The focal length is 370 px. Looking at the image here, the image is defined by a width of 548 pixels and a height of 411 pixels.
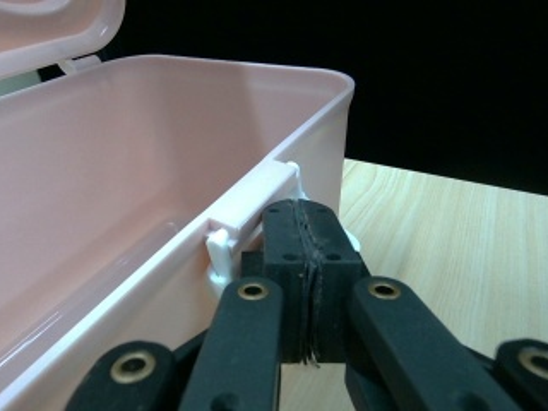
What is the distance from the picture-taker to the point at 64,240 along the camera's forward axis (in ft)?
0.753

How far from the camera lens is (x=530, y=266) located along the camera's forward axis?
24.5 cm

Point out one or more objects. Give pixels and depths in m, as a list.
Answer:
- box (74,197): 0.228 m
- white latch bracket (249,206): 0.089 m

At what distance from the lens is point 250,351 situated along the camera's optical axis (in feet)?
0.178

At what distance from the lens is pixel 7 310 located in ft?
0.681

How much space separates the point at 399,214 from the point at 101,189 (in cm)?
21.9

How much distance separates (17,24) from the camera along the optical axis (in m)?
0.192

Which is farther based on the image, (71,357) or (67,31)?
(67,31)

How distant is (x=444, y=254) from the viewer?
0.257 metres

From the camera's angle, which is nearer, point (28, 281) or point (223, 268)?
point (223, 268)

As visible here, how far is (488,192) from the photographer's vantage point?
0.312 meters

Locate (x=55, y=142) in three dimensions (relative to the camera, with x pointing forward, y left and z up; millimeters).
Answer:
(208, 125, 36)

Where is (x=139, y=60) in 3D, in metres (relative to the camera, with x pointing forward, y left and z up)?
(0.234, 0.086, 0.092)

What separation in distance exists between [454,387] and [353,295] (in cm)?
2.4

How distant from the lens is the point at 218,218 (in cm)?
8.4

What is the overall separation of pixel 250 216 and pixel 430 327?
4.5cm

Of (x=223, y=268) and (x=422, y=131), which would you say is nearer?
(x=223, y=268)

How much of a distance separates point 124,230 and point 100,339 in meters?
0.216
